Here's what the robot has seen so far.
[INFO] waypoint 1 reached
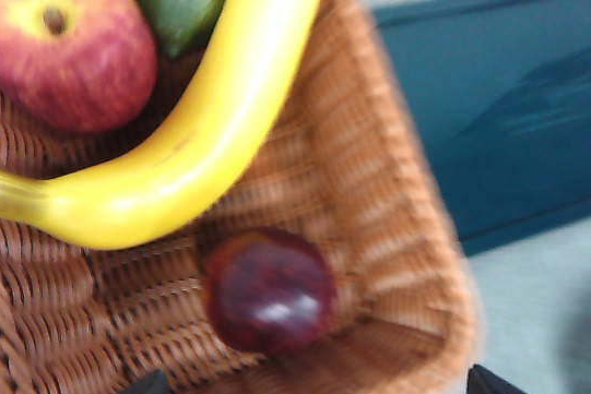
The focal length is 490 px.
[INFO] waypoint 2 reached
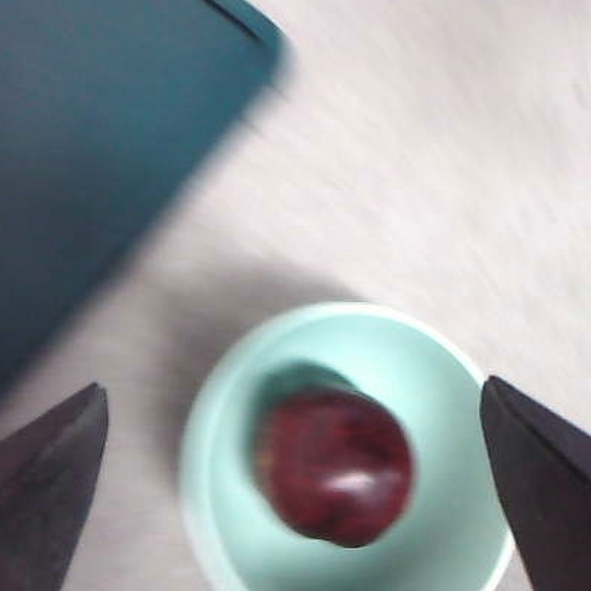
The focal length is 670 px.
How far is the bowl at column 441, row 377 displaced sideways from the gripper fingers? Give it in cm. 5.7 to the right
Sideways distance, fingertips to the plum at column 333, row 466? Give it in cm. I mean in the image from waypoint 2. 1.2 to the right
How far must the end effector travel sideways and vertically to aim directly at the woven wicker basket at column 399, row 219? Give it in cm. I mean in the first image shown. 3.8 to the right / 0.6 up
